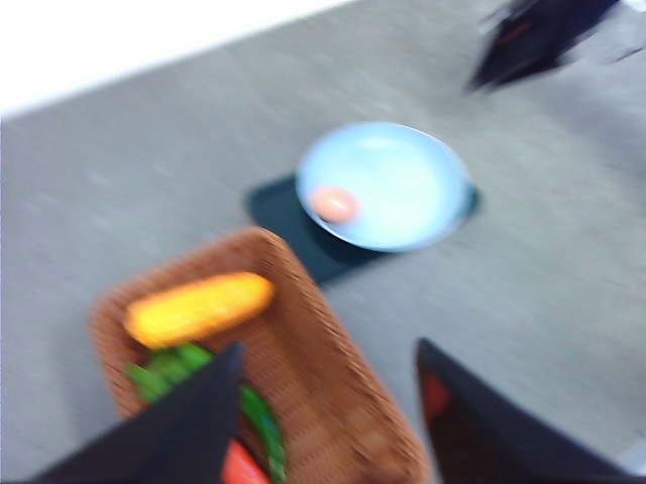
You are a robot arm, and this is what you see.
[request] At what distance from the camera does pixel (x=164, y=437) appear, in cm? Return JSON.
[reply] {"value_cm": 7.8}
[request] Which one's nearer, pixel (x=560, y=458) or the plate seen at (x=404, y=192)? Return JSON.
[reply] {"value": "pixel (x=560, y=458)"}
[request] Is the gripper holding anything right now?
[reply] No, its dark fingers are apart and nothing appears to be held between them.
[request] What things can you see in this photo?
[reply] I can see a brown basket with yellow, green and red items in it, a light-blue plate with a small pinkish-orange object on it, a dark mat under the plate, a grey surface, a dark blurry object at the top right, and the gripper's dark fingers.
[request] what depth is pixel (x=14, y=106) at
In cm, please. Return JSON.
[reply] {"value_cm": 69.2}
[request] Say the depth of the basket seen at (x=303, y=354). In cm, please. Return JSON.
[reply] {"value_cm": 45.7}
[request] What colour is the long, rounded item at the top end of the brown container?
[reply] It is yellow-orange.
